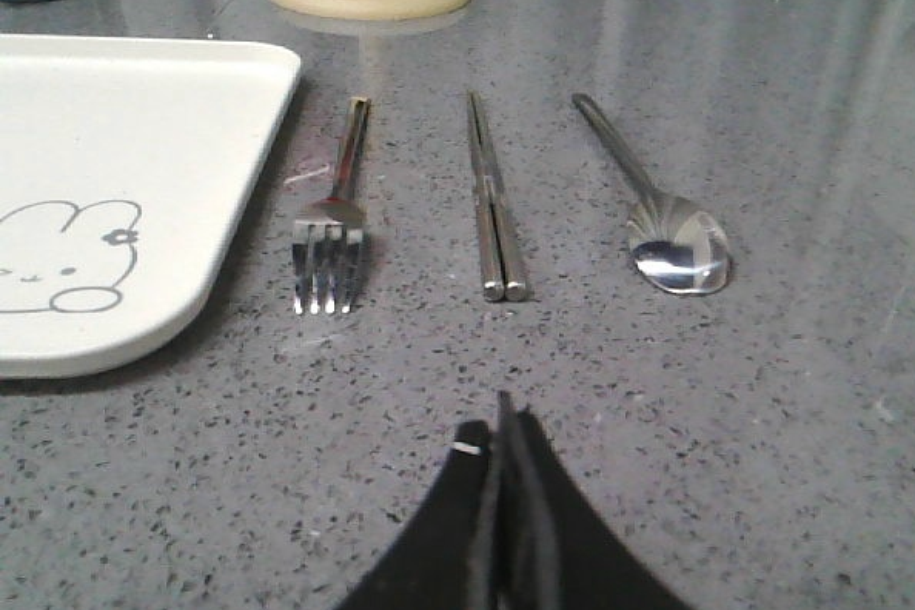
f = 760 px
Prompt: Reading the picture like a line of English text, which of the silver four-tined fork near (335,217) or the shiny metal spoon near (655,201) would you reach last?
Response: The shiny metal spoon.

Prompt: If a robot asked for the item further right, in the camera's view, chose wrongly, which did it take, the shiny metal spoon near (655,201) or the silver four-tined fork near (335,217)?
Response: The silver four-tined fork.

